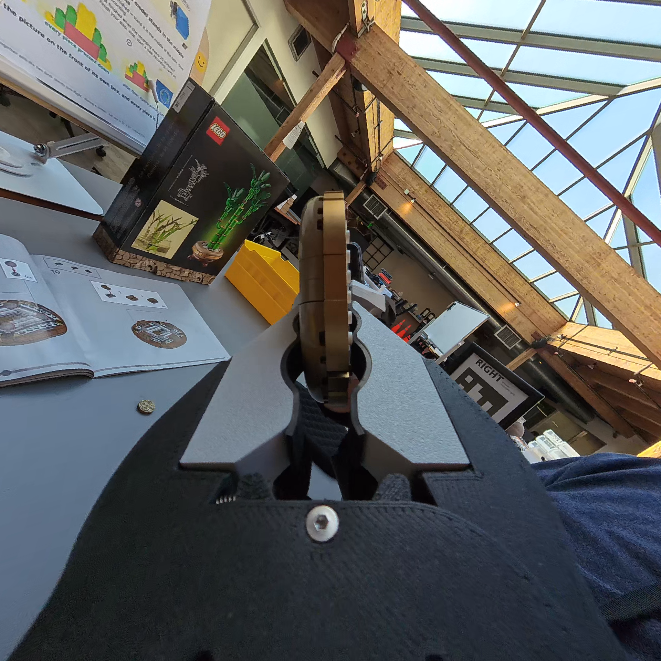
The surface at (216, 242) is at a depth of 50cm.
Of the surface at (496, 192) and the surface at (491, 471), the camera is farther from the surface at (496, 192).
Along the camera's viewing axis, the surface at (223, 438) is 7cm out.
